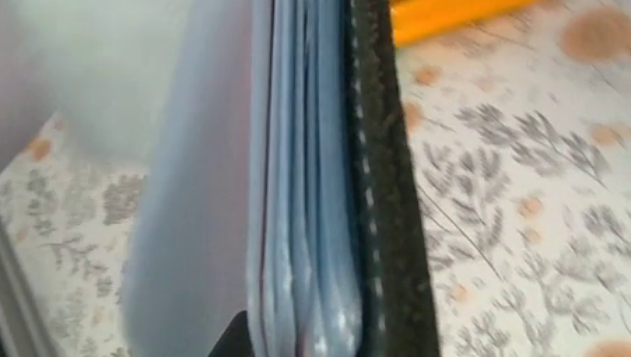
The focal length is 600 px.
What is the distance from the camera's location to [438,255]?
15.03 inches

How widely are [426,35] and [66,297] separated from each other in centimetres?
37.9

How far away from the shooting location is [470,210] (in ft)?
1.262

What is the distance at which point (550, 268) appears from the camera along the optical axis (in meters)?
0.345

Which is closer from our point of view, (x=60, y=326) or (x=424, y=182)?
(x=424, y=182)

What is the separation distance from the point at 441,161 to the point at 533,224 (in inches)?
3.03

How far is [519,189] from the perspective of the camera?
375 mm

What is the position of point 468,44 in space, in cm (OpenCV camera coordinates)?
(11.4, -10.1, 44.4)

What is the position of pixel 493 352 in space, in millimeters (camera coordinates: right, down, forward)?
(98, 95, 341)

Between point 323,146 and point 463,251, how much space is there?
1.061ft

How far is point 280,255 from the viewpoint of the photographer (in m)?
0.064

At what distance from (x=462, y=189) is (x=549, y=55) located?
0.369 feet

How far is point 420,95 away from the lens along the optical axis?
44.5 centimetres

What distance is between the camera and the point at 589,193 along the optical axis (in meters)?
0.353

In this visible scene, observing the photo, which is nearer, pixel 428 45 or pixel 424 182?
pixel 424 182

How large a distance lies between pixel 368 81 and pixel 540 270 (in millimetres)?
311

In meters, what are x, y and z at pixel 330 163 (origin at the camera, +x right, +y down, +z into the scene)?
(0.002, -0.002, 0.067)

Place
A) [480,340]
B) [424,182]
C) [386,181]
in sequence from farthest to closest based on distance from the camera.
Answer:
1. [424,182]
2. [480,340]
3. [386,181]

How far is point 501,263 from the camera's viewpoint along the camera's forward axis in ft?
1.183

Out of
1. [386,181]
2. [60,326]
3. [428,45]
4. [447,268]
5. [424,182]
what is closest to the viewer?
[386,181]

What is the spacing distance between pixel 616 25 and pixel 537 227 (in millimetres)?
150

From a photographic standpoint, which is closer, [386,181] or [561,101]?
[386,181]

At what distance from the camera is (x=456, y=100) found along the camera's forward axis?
428 mm
